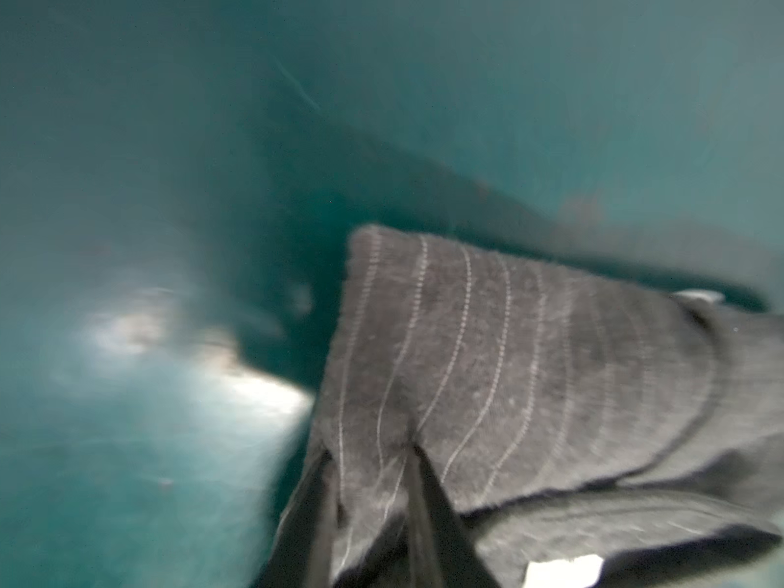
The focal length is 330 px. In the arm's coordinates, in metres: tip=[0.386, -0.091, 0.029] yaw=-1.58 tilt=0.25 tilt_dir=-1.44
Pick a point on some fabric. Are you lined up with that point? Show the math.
Fabric: pixel (620, 417)
Going straight down, the gripper lands at: (369, 477)
Error right in the picture ≈ 0.083 m
Error up in the picture ≈ 0.004 m
Picture right, in the arm's axes = (cos(yaw), sin(yaw)) = (cos(-1.58), sin(-1.58)) = (-0.009, -1.000)
Picture up, in the arm's axes = (-sin(yaw), cos(yaw)) = (1.000, -0.009)
Move = error right * picture right + error up * picture up = 0.083 * (-0.009, -1.000) + 0.004 * (1.000, -0.009) = (0.003, -0.083) m
Goal = tip + move = (0.386, -0.091) + (0.003, -0.083) = (0.389, -0.174) m
Distance to move = sqrt(0.003^2 + (-0.083)^2) = 0.083 m
Lined up (within 0.02 m)? 0.083 >= 0.02, so no
